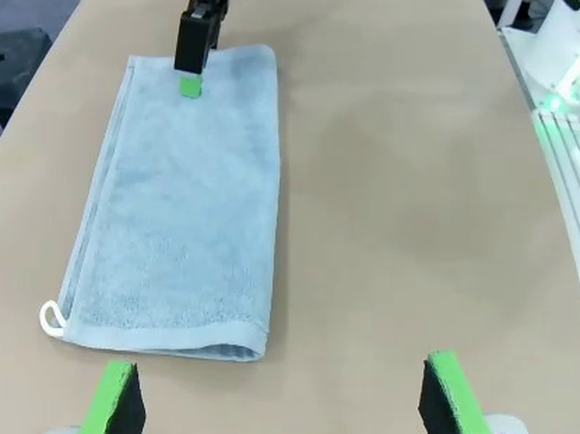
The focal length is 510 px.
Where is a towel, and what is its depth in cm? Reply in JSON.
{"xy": [168, 277], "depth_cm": 40.7}
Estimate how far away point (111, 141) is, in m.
0.484
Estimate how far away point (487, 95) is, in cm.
56.6
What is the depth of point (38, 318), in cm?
37.9
